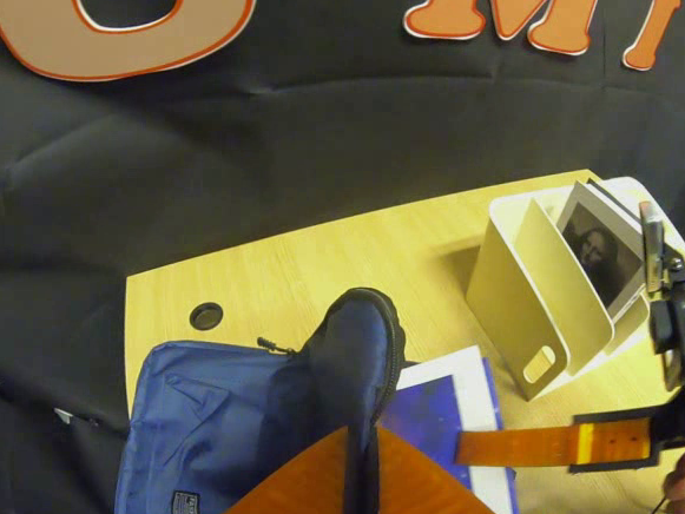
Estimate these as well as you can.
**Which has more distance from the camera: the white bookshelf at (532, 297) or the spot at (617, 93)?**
the spot at (617, 93)

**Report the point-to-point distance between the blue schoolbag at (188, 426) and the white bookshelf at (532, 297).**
425 millimetres

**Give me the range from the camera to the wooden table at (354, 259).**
645 millimetres

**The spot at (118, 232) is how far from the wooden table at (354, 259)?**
400 millimetres

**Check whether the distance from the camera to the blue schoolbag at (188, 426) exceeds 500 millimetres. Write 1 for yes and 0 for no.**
0

